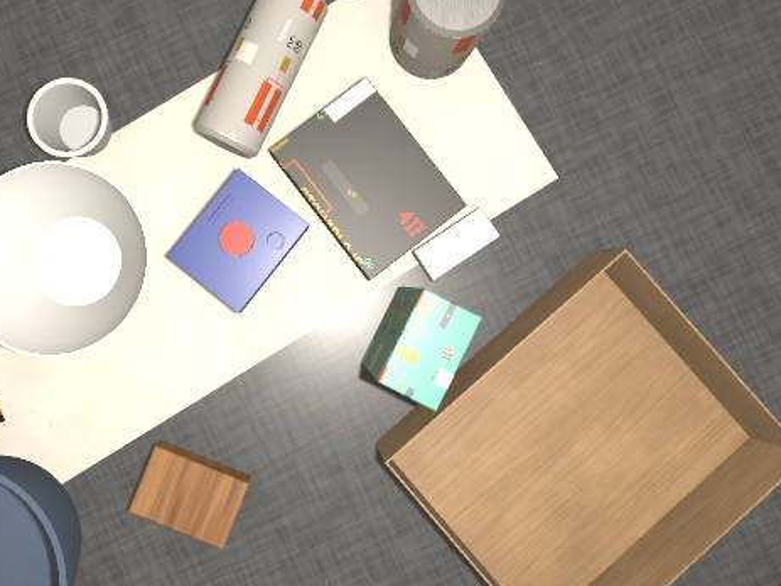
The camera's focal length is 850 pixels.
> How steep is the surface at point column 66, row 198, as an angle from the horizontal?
62 deg.
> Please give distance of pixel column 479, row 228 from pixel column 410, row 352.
0.164 meters.
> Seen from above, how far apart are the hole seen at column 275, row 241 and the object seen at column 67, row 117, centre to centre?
0.177 meters.
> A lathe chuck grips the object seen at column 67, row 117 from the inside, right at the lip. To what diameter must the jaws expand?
0.051 meters.
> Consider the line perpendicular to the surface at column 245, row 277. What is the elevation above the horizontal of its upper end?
90 deg.
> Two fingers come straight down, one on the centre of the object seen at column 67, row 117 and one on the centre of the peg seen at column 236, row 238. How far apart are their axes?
0.153 meters.
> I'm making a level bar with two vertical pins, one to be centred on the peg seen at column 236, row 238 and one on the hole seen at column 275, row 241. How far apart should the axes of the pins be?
0.028 meters.
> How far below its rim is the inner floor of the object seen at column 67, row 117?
0.045 meters.
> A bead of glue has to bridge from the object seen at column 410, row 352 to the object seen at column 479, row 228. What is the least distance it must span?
0.016 meters.
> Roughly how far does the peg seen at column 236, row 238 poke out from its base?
0.009 meters.
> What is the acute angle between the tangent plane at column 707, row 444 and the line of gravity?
90 deg.
